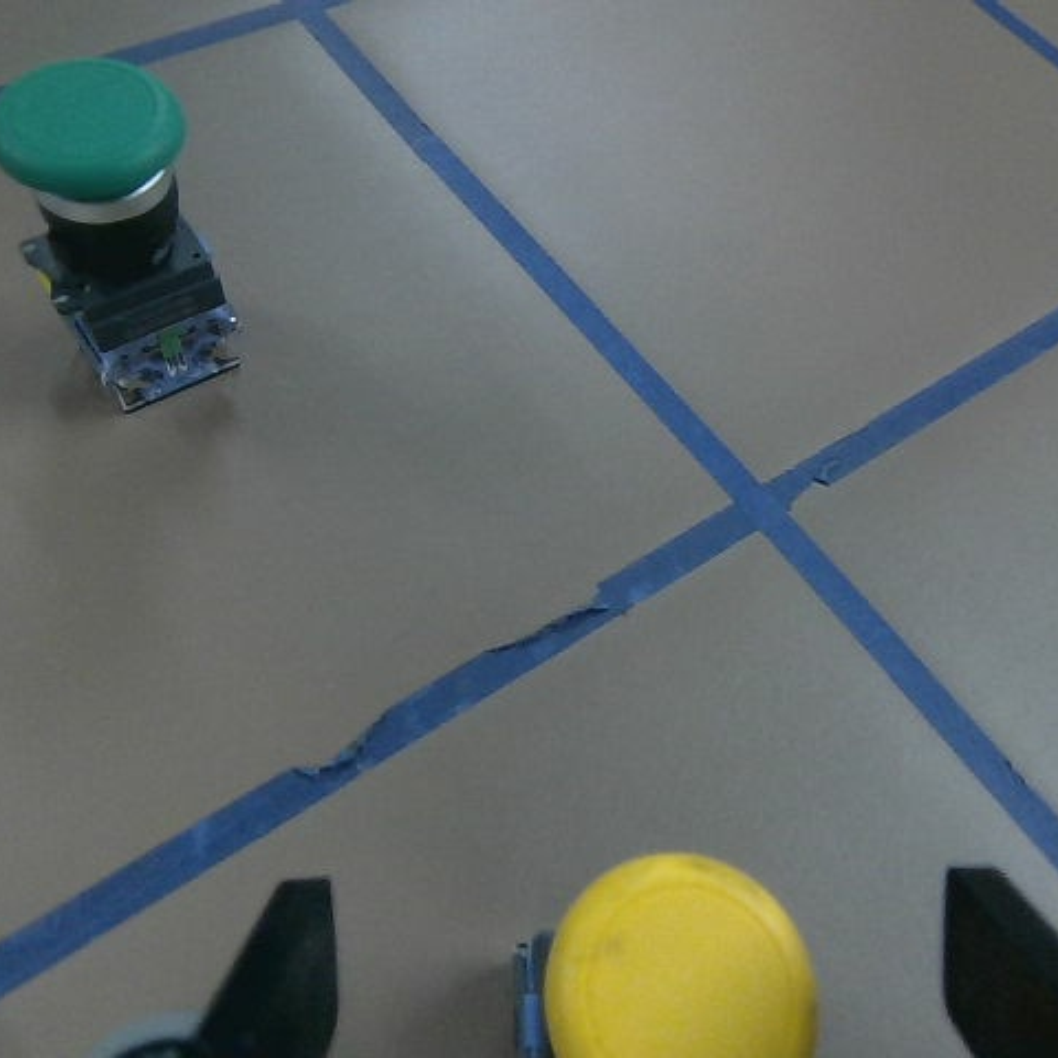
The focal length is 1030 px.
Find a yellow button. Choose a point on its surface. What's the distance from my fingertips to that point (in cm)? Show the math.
Where the fingertips would meet: at (630, 898), depth ≈ 16.0 cm
Yellow button: at (675, 959), depth ≈ 14.0 cm
Forward = object depth - fingertip depth = 14.0 - 16.0 = -2.0 cm
Right of the fingertips ≈ 0.5 cm
Down from the fingertips ≈ 0.1 cm
Distance = sqrt(forward^2 + right^2 + down^2) = sqrt((-2.0)^2 + 0.5^2 + 0.1^2) = 2.1 cm
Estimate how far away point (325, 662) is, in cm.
23.7
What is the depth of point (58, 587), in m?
0.239
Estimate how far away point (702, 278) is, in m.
0.311
